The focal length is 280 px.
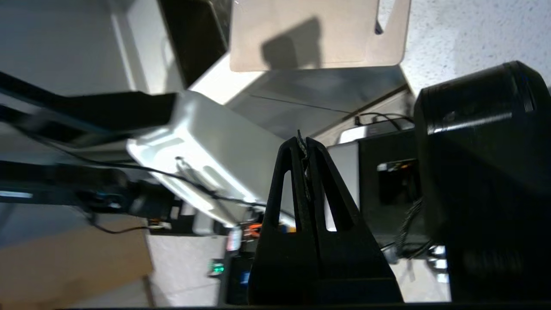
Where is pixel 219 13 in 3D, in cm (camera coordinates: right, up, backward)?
(-20.5, 51.3, -99.1)

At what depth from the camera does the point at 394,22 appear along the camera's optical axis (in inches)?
16.63

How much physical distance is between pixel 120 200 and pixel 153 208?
0.07 m

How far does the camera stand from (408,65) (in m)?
0.42

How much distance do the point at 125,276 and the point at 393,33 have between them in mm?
3004

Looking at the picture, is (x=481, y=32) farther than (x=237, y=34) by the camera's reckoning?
No

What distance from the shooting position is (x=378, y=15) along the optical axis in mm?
432

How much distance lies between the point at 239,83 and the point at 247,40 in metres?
0.09

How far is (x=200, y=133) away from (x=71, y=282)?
2825mm

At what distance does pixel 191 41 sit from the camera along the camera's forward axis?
85.0cm

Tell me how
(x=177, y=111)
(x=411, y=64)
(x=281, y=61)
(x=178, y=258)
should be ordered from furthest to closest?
1. (x=178, y=258)
2. (x=281, y=61)
3. (x=411, y=64)
4. (x=177, y=111)

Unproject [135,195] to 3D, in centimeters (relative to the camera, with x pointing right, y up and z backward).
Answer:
(-31.6, -8.8, -61.9)

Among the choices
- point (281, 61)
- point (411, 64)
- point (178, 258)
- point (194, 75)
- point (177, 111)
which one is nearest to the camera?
point (177, 111)

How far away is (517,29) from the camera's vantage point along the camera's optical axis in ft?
1.10

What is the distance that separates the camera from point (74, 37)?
765 millimetres

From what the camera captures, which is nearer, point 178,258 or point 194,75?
point 194,75

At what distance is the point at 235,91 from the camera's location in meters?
0.63

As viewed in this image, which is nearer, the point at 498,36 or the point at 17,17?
the point at 498,36

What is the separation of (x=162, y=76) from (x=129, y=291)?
254.0 cm

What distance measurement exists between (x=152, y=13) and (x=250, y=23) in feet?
1.45

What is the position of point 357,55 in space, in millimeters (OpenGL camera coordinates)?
(135, 167, -458)

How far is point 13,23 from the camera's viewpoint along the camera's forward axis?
0.67 meters

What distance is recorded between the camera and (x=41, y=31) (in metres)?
0.70
